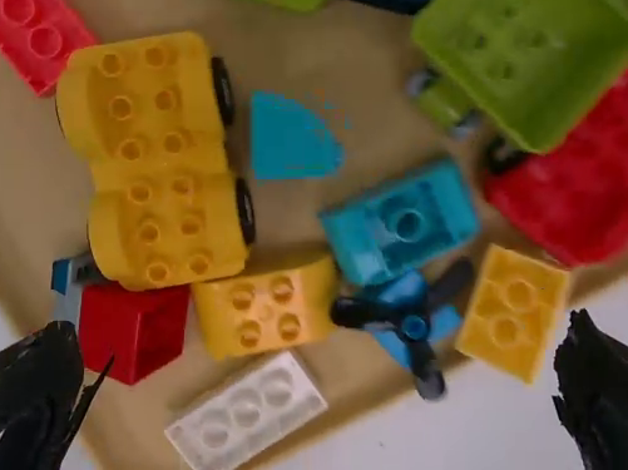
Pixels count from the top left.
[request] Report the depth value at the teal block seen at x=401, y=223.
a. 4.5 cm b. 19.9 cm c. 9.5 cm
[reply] b
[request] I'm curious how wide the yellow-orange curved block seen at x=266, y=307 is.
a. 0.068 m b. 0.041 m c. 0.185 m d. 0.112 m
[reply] b
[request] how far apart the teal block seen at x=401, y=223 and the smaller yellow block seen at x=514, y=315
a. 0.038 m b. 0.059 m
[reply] b
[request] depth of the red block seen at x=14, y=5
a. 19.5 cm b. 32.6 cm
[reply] a
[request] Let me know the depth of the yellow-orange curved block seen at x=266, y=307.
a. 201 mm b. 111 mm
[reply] a
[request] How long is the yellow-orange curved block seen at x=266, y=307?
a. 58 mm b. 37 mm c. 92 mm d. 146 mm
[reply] a
